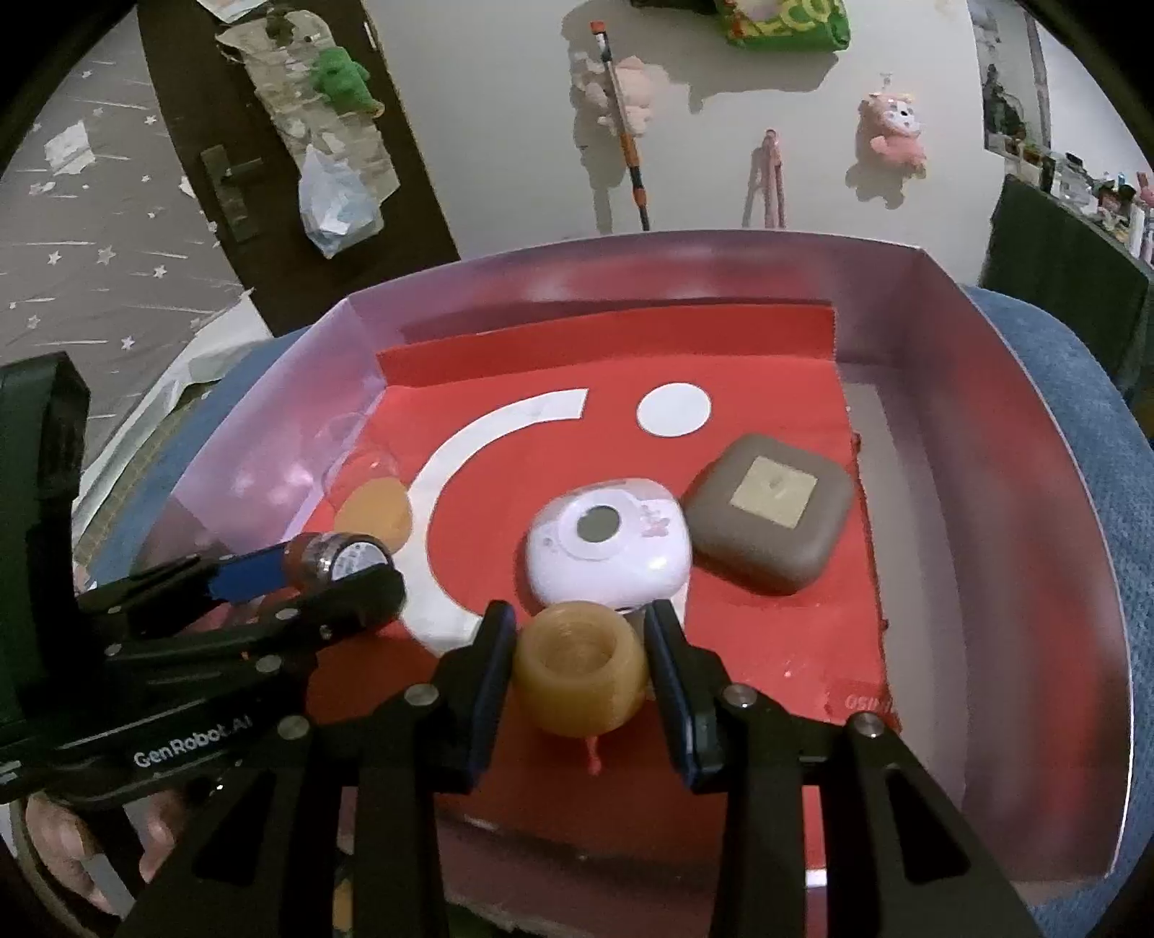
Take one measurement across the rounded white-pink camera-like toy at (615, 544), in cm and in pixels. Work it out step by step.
Real size ≈ 5.0 cm
Endpoints: (524, 551), (688, 540)
Size in the image = √((688 − 524)² + (551 − 540)²) = 164 px
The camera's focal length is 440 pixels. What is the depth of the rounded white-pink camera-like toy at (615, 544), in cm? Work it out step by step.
Distance from the camera = focal length × real size ÷ size in the image = 440 × 5.0 ÷ 164 = 13.4 cm
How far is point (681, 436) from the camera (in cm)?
17.7
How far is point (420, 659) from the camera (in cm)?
14.1
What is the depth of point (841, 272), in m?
0.15
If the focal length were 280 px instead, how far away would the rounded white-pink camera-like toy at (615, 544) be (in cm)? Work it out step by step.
Distance from the camera = focal length × real size ÷ size in the image = 280 × 5.0 ÷ 164 = 8.5 cm
